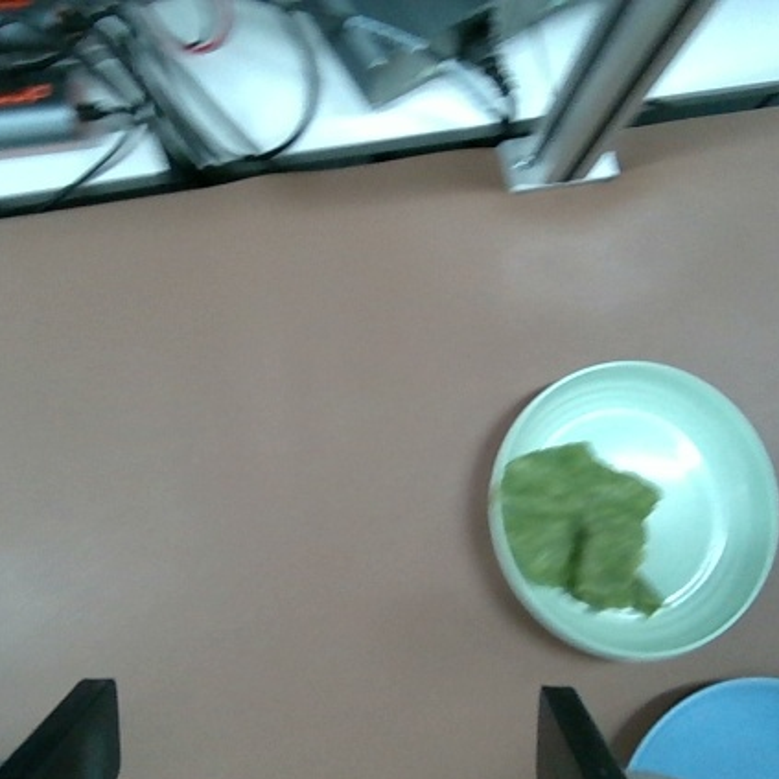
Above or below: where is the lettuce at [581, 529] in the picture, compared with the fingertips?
Above.

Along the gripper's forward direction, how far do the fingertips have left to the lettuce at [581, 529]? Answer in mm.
311 mm.

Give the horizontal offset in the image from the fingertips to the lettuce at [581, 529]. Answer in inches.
5.8 in to the right.

